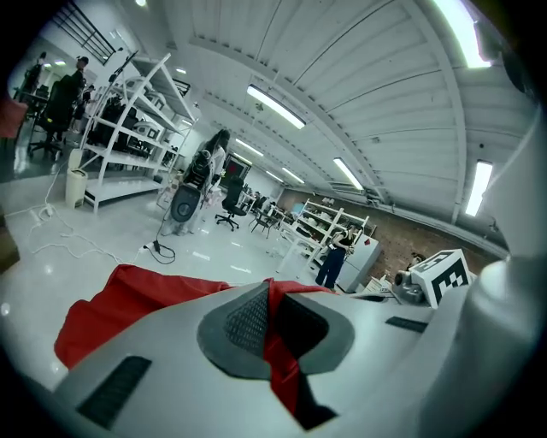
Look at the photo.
<question>Point (320, 168) is how far from the camera in m?</question>
<answer>Its depth is about 3.83 m.</answer>
<question>Point (378, 260) is how far from the camera in m?</question>
<answer>Its depth is about 2.61 m.</answer>
<question>Point (338, 235) is how far from the camera in m?</question>
<answer>Its depth is about 2.49 m.</answer>
